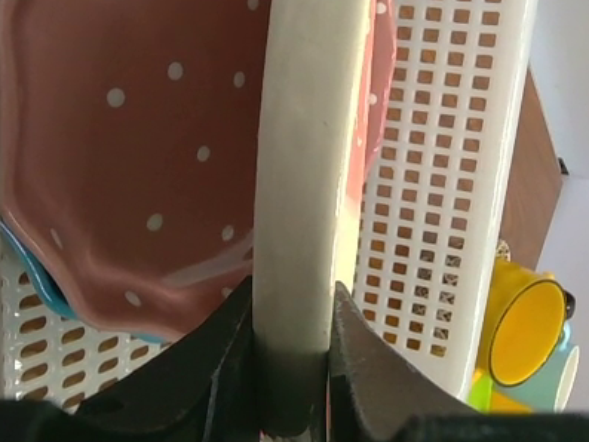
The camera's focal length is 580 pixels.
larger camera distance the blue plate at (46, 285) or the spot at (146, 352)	the spot at (146, 352)
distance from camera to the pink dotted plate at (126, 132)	0.191 m
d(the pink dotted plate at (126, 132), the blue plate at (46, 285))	0.055 m
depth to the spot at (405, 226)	0.312 m
